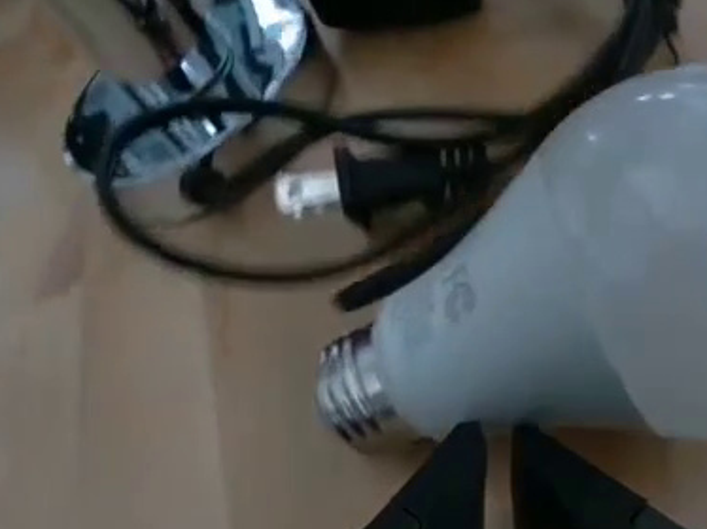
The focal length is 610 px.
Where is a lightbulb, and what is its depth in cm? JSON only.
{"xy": [662, 295], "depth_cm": 8.3}
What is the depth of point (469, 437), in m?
0.097
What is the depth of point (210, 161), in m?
0.210
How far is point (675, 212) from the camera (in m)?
0.082
